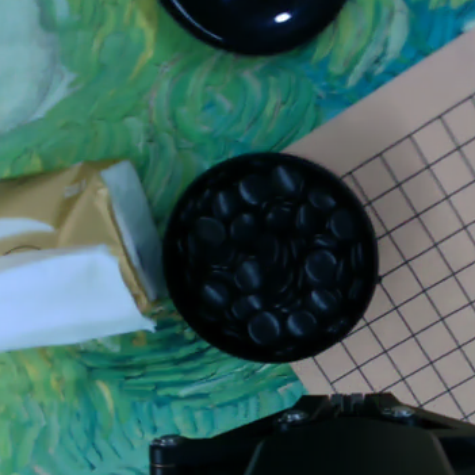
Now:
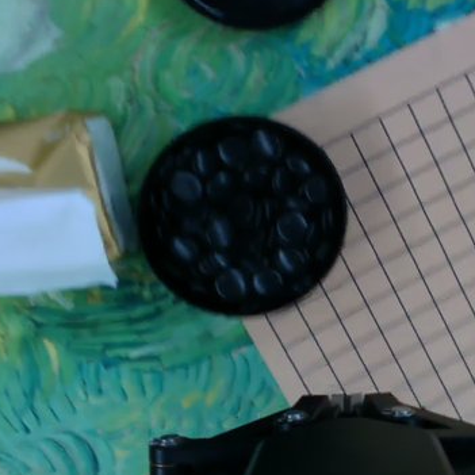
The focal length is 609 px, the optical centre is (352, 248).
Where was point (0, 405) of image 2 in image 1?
[65, 443]
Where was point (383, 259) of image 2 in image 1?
[426, 285]
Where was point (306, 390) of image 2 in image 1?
hidden
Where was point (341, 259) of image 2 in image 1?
[381, 288]
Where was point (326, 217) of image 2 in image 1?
[356, 252]
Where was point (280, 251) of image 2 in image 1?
[312, 290]
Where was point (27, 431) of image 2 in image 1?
[92, 467]
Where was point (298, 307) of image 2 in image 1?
[339, 339]
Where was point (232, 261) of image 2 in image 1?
[264, 303]
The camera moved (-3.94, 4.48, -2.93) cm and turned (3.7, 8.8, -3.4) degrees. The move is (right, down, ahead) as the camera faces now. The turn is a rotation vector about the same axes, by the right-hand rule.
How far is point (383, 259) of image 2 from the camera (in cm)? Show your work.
Same point in image 1: (426, 285)
Lens distortion: small
Without the rotation = (426, 285) rotated by (-3.7, -8.8, 3.4) degrees = (329, 326)
Parallax in y = 326 - 259 = 67 px
Pixels from centre = 326 - 248 = 78 px
Depth = (focal length × move down - pixels from centre × move ahead) / parallax = (609 × 4.48 - 78 × (-2.93)) / 67 = (2728.32 - (-228.54)) / 67 = 2956.86 / 67 = 44.1 cm
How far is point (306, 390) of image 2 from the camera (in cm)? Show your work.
Same point in image 1: hidden, so can't triangulate
Estimated depth ≈ 45.2 cm
